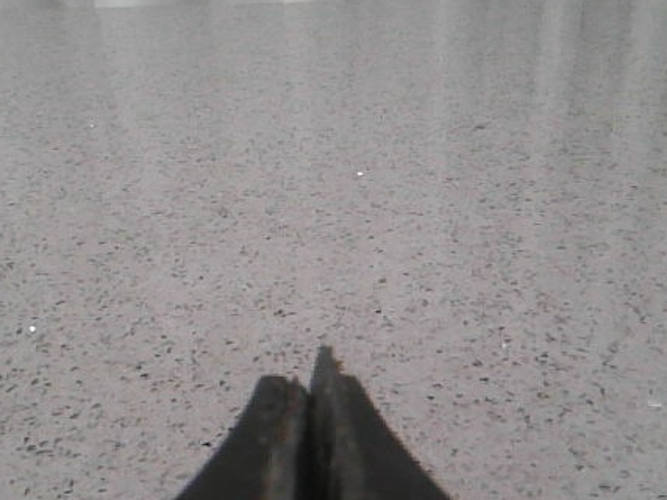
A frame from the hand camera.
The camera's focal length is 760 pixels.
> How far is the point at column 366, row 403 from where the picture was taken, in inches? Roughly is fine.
About 4 inches.
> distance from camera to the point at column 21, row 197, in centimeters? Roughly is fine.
About 34 centimeters.
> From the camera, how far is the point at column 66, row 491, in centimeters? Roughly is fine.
About 19 centimeters.
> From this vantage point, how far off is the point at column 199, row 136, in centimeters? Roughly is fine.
About 40 centimeters.
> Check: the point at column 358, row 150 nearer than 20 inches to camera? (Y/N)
Y.
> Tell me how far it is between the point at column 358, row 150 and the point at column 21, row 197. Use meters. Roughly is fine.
About 0.16 meters.
